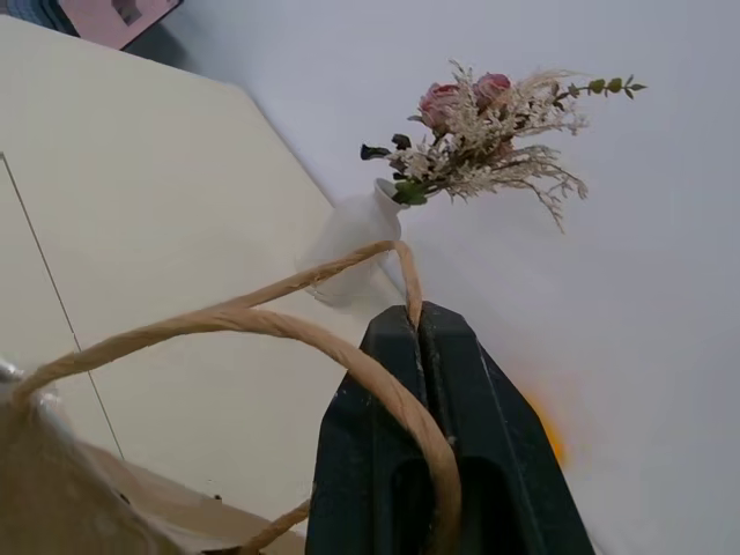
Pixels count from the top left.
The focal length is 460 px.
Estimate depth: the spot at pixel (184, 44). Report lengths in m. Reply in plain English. The distance from the camera to the spot at pixel (184, 44) is 0.876 meters.
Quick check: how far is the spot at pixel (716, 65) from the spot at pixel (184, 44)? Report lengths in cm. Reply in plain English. Between the spot at pixel (716, 65) and the spot at pixel (184, 44), the distance is 85.3 centimeters.
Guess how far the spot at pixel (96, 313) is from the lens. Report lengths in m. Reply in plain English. In this image, the depth of the spot at pixel (96, 313) is roughly 0.336 meters.
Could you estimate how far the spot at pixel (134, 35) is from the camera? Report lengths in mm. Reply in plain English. The distance from the camera to the spot at pixel (134, 35) is 821 millimeters.
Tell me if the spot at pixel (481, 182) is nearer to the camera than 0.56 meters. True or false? true
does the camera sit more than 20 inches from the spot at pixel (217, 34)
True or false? true
